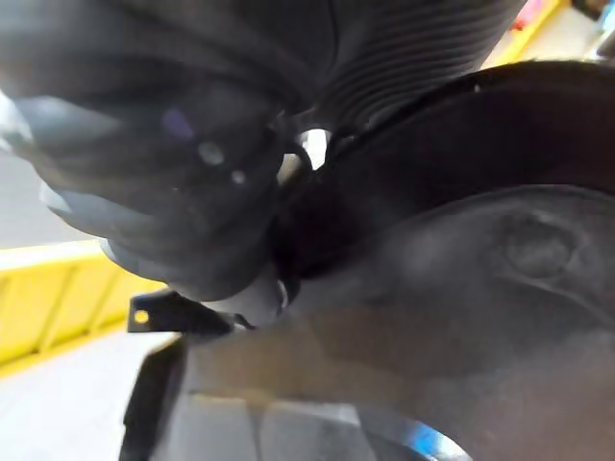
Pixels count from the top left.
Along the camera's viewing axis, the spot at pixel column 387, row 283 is 0.106 m out.
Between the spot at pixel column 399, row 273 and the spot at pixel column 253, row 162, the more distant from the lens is the spot at pixel column 399, row 273.
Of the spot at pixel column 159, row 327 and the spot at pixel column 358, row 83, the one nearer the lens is the spot at pixel column 358, row 83.
